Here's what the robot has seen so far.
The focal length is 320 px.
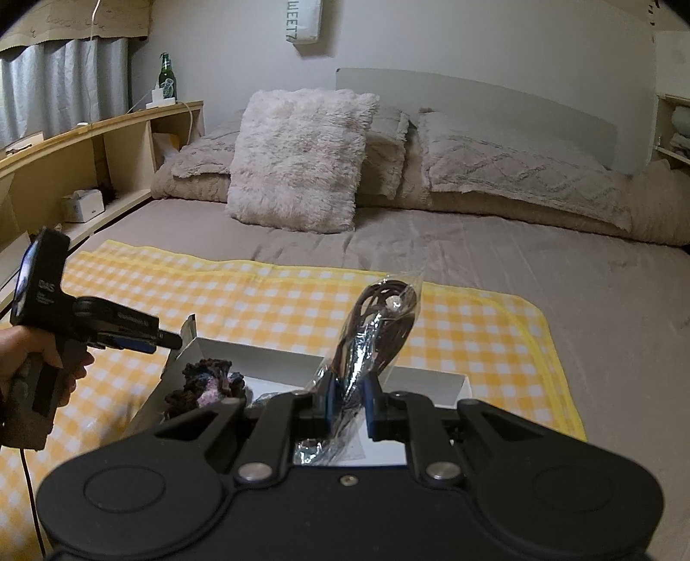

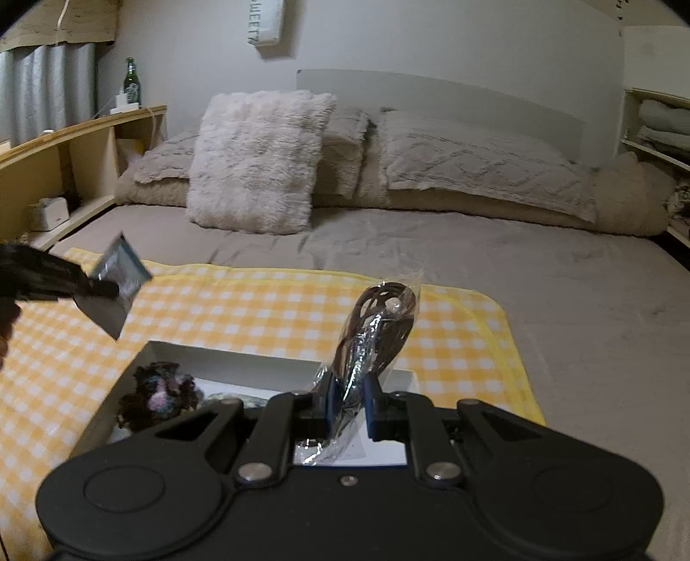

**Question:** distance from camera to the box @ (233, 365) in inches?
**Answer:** 13.2 inches

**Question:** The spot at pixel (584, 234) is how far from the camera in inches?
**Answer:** 31.4 inches

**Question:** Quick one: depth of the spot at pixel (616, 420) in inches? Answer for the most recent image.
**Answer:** 11.7 inches

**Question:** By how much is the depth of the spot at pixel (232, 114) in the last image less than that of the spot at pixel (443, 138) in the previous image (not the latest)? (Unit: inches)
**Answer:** 5.8 inches

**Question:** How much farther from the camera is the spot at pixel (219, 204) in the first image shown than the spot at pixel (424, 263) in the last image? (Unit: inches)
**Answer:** 10.3 inches

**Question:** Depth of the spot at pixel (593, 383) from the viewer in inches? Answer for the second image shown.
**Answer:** 14.0 inches

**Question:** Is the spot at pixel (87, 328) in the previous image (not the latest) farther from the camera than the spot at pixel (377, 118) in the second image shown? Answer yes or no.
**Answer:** no

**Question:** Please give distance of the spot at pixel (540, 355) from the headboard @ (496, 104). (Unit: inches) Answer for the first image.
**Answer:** 39.3 inches

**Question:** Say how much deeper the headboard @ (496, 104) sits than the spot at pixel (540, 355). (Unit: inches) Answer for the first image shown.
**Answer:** 21.1 inches

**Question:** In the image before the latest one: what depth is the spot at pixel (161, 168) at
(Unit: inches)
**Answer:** 34.1 inches

